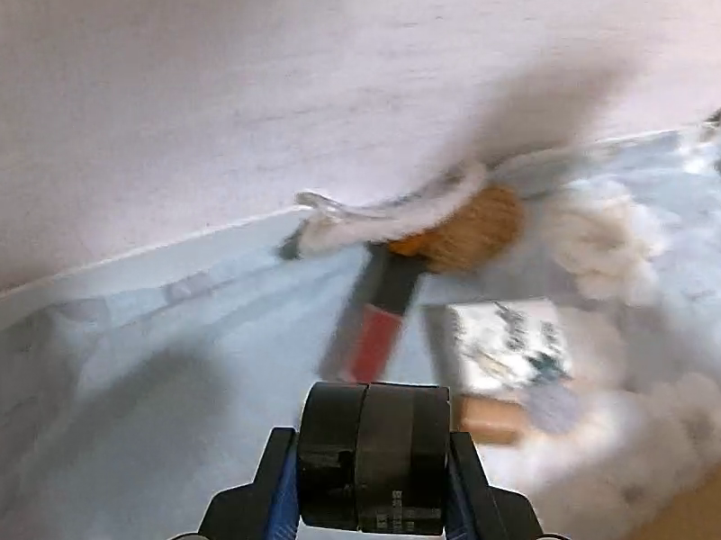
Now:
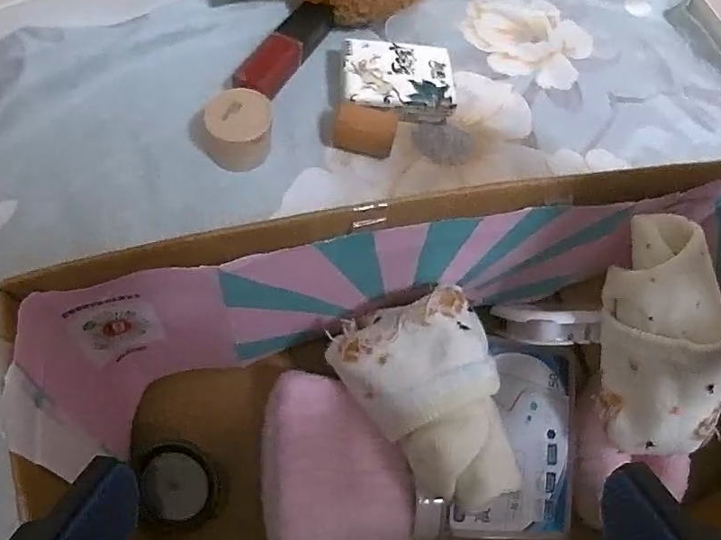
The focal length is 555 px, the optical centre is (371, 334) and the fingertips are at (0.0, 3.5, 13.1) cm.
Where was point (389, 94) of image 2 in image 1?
[507, 378]
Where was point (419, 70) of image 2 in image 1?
[531, 340]
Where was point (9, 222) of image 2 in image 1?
out of view
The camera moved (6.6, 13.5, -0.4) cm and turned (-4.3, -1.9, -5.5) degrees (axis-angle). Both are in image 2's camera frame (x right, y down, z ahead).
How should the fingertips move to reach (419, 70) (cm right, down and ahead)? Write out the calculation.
Same point in image 1: (531, 340)
Lens distortion: too large to triangulate
Estimated depth ≈ 28.7 cm
Right of the camera ≈ 2.7 cm
Down from the camera ≈ -14.9 cm
From the fingertips = (right, down, depth) - fingertips = (2.7, -14.9, 28.7) - (0.0, 3.5, 13.1) = (2.7, -18.4, 15.6) cm
Between the fingers? no
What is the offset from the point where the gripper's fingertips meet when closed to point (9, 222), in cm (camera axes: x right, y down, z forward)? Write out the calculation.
Same point in image 1: out of view, so can't triangulate
Estimated depth ≈ 23.3 cm
Right of the camera ≈ -18.3 cm
Down from the camera ≈ -5.6 cm
From the fingertips = (right, down, depth) - fingertips = (-18.3, -5.6, 23.3) - (0.0, 3.5, 13.1) = (-18.3, -9.1, 10.2) cm
Between the fingers? no
